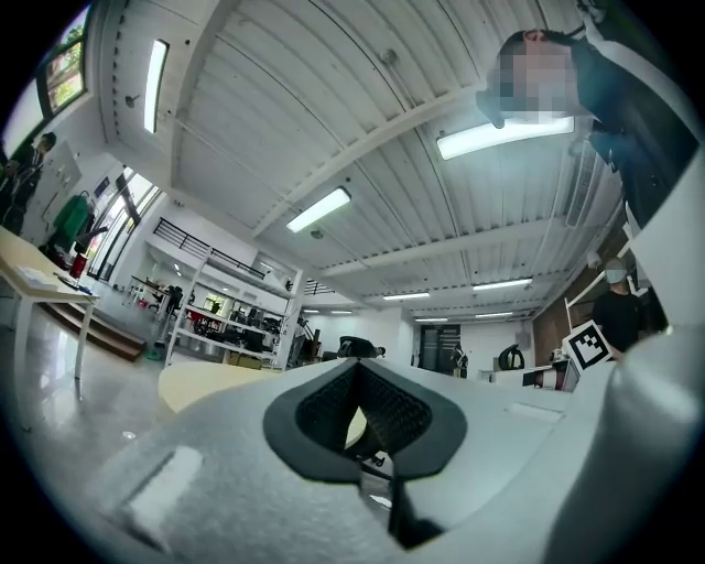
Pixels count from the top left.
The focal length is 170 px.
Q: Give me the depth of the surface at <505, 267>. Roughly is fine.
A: Approximately 2.7 m.
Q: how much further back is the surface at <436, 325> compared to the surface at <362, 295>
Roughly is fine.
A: Around 0.9 m deeper.
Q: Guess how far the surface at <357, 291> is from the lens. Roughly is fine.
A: It's about 5.3 m away.
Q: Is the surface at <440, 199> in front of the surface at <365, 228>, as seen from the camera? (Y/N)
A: Y
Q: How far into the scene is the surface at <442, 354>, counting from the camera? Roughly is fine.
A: It's about 5.9 m away.
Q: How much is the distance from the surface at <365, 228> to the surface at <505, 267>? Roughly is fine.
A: They're about 3.0 m apart.
